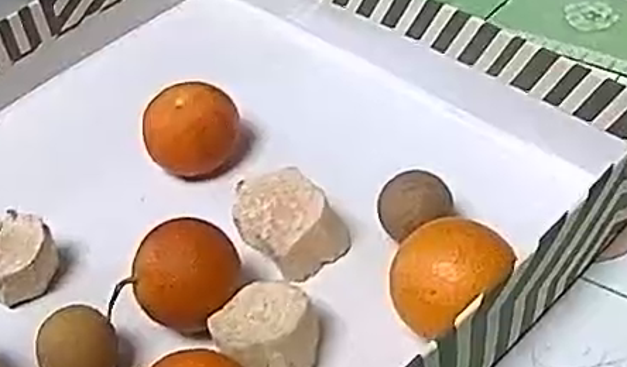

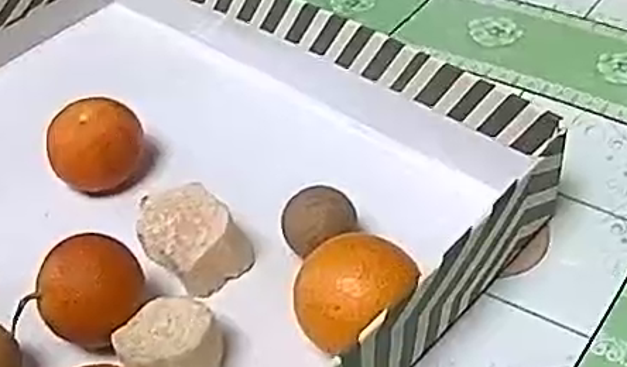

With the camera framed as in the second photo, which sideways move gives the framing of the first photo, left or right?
left
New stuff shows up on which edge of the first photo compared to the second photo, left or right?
left
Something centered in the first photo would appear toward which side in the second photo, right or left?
left
